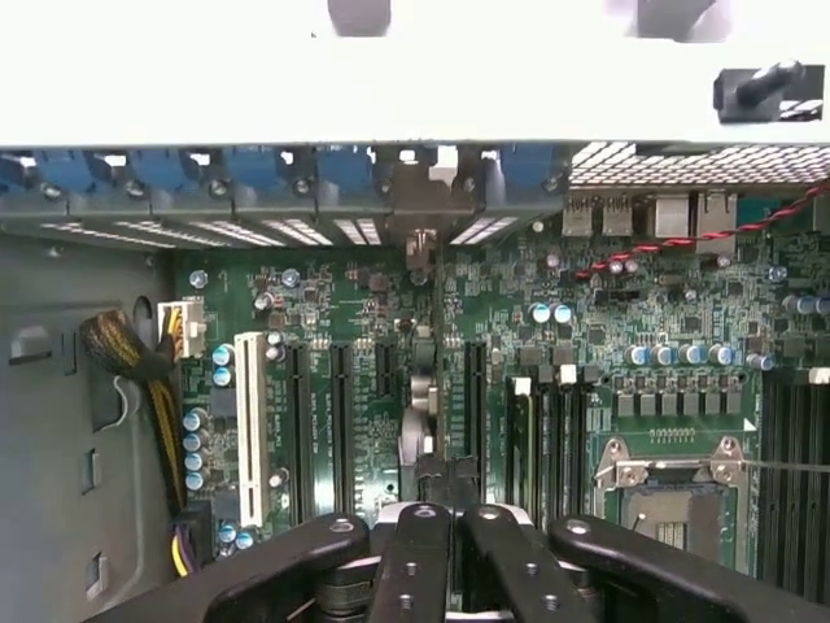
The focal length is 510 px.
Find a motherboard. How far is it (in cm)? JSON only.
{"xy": [601, 373], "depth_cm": 23.8}
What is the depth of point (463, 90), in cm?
8.4
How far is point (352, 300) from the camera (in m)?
0.23
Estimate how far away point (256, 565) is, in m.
0.09
